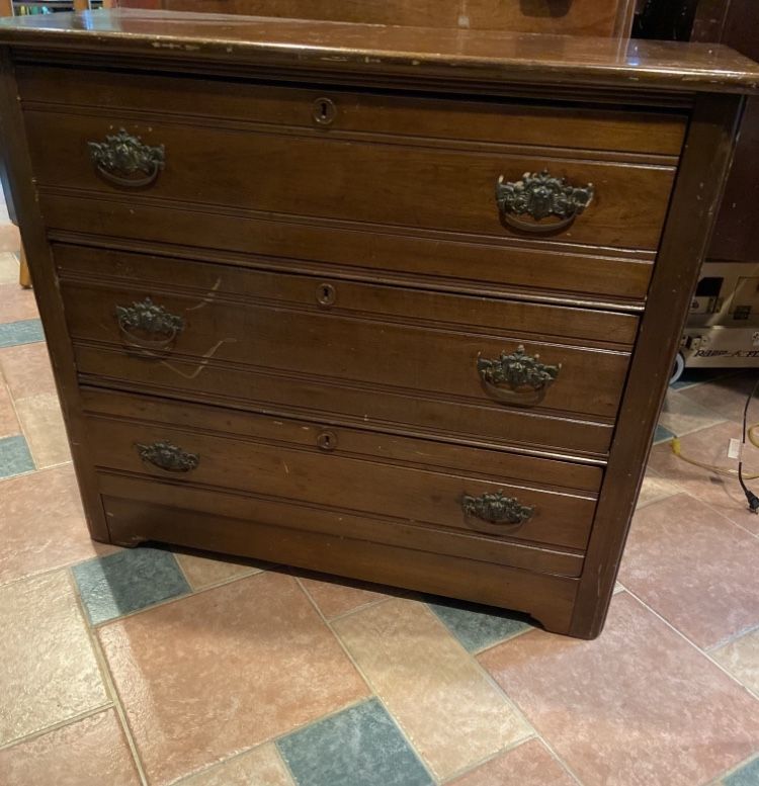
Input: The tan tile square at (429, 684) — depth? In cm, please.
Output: About 177.0cm
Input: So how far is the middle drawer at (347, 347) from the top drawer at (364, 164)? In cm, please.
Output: About 28.0cm
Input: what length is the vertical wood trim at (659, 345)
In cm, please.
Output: About 77.3cm
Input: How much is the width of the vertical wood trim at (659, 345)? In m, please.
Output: About 0.053m
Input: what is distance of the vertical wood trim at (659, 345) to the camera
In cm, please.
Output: About 157.7cm
